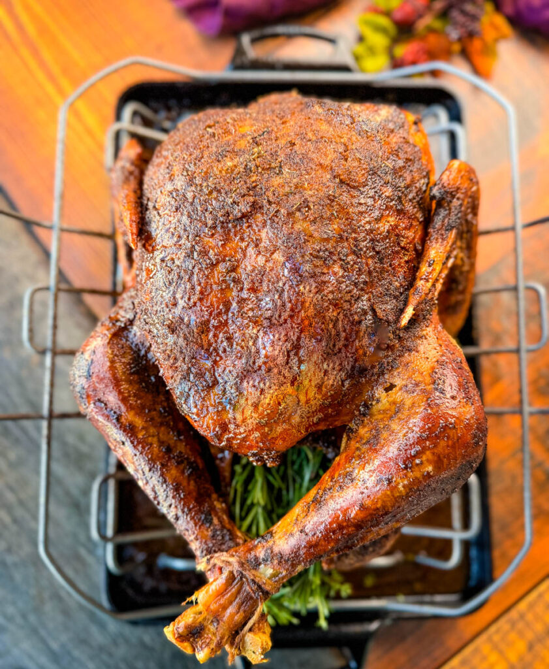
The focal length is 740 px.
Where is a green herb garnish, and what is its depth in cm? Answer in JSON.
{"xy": [267, 510], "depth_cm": 59.9}
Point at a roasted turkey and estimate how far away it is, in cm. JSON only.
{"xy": [288, 338], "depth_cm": 46.8}
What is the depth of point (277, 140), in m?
0.496
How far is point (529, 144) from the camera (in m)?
0.720
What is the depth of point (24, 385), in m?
0.706
